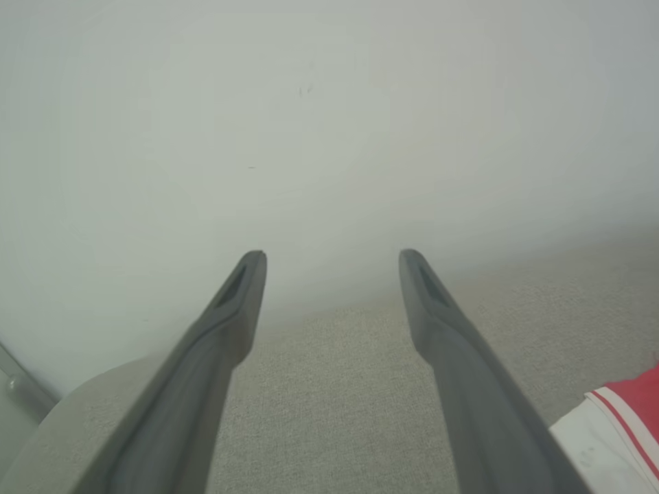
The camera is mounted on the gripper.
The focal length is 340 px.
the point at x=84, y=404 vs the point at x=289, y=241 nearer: the point at x=84, y=404
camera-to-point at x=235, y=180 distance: 53.6cm
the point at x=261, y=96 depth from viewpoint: 48.6cm
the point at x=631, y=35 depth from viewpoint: 48.5cm
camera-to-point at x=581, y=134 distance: 54.9cm
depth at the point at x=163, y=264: 59.0cm
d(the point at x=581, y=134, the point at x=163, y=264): 75.7cm
